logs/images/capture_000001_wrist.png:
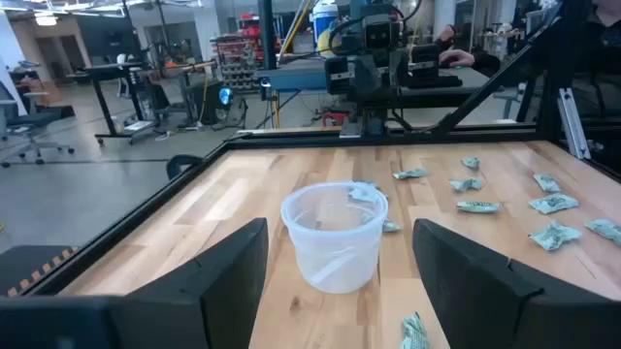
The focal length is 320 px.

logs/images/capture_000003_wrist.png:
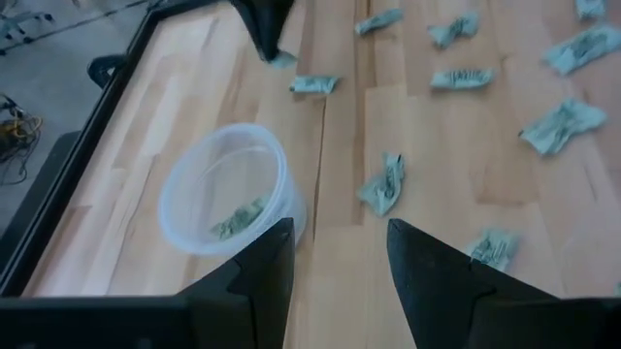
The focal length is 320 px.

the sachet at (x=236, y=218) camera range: 277 mm
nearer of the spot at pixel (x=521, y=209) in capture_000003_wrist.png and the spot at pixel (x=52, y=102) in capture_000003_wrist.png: The spot at pixel (x=521, y=209) in capture_000003_wrist.png
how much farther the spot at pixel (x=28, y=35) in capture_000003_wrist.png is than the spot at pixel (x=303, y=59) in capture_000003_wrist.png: 2940 mm
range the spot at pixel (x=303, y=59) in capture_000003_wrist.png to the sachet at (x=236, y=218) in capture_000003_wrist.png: 229 mm
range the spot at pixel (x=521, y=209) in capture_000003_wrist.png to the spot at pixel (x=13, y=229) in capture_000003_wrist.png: 2573 mm
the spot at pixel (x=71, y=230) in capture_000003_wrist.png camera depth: 390 mm
